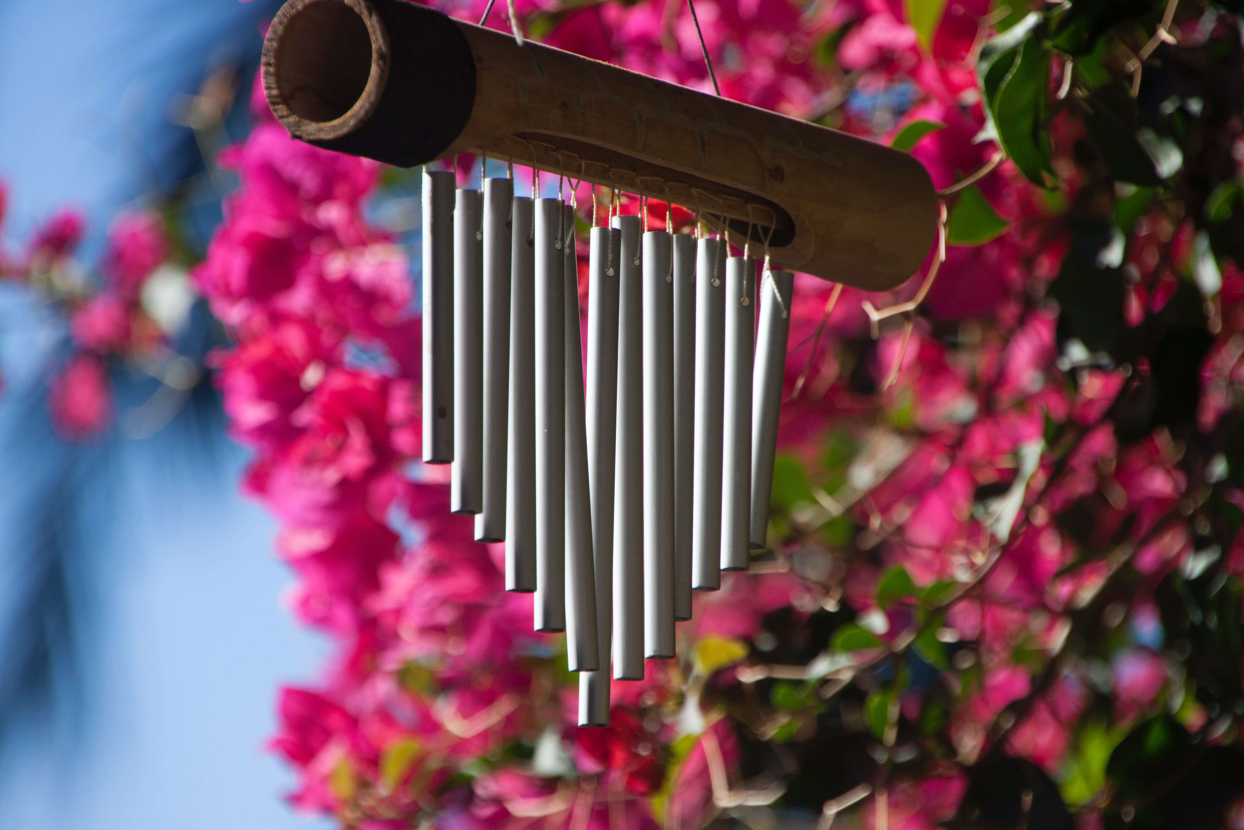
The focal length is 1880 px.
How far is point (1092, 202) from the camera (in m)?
0.96
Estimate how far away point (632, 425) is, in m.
0.73
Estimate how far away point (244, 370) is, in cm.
100.1
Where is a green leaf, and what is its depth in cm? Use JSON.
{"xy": [1025, 112], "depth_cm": 80.2}
